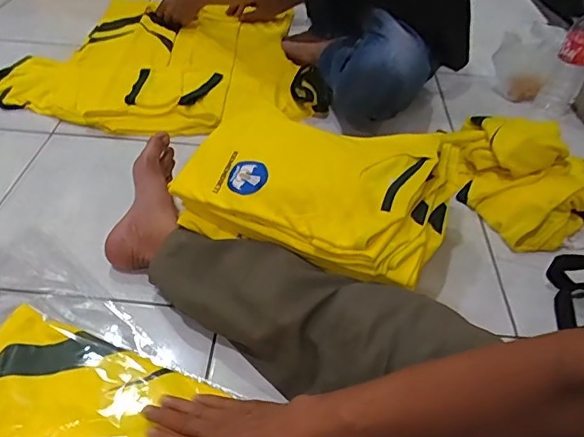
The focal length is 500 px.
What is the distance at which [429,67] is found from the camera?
3.486 feet

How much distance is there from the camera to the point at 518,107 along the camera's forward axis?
1.245 metres

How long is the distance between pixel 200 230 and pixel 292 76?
0.610 meters

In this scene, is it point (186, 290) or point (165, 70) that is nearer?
point (186, 290)

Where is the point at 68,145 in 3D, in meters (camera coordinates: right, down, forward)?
(-0.444, -0.144, 0.981)

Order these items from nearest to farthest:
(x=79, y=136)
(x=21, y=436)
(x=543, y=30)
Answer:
1. (x=21, y=436)
2. (x=79, y=136)
3. (x=543, y=30)

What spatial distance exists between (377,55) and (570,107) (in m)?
0.587

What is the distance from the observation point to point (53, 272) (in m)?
0.713

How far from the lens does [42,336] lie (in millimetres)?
609

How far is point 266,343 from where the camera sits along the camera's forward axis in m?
0.575

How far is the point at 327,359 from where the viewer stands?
21.48 inches

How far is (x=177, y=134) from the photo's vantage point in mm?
1028

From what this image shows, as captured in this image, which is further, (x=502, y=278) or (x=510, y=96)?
(x=510, y=96)

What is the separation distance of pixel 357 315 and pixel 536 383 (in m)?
0.202

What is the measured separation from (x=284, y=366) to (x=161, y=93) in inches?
29.42

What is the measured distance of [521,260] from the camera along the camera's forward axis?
0.808 metres

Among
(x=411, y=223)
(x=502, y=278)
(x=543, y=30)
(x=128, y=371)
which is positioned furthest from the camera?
(x=543, y=30)

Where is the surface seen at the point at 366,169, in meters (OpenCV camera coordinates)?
(0.099, -0.065, 0.693)

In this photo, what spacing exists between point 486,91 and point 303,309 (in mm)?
991

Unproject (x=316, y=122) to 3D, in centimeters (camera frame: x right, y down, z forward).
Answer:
(5.1, -20.4, 110.6)

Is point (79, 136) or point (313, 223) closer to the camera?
point (313, 223)

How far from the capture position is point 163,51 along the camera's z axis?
128.2 centimetres

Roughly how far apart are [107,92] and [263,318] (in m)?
0.761
